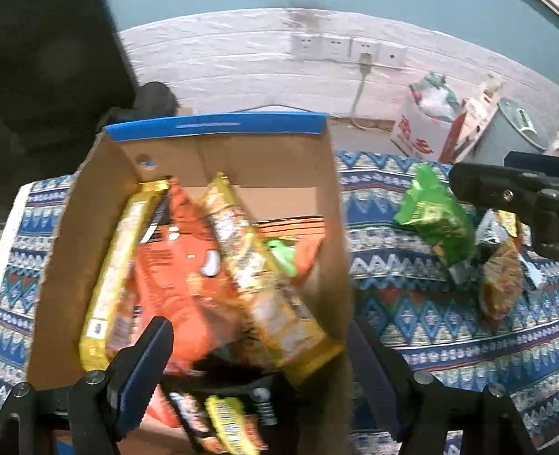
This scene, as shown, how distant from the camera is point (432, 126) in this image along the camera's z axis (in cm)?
57.7

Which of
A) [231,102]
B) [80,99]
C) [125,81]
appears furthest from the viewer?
[231,102]

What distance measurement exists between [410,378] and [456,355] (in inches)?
7.98

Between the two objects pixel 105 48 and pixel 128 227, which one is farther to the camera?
pixel 105 48

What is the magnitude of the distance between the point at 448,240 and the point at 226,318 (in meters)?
0.209

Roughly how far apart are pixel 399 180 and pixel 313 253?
142 mm

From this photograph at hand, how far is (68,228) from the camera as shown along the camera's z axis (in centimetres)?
17.2

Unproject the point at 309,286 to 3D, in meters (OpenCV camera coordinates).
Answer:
(0.027, 0.051, 0.243)

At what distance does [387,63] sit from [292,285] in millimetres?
736

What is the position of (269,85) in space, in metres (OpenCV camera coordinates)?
(-0.023, -0.398, 0.723)

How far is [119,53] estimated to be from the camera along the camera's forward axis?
1.773ft

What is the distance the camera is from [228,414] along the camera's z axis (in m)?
0.148

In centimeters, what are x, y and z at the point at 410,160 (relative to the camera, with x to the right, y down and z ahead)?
(15.7, -8.1, 30.6)

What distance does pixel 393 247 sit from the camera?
0.251 metres

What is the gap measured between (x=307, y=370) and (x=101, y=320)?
157mm

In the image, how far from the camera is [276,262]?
0.616ft

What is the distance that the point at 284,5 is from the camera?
519mm

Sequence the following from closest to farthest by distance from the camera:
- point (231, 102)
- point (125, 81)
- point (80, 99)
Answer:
point (80, 99), point (125, 81), point (231, 102)

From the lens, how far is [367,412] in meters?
0.180

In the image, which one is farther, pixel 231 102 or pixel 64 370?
pixel 231 102

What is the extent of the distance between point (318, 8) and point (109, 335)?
742 millimetres

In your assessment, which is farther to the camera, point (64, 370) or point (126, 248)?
point (126, 248)

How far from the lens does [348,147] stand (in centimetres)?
76.9
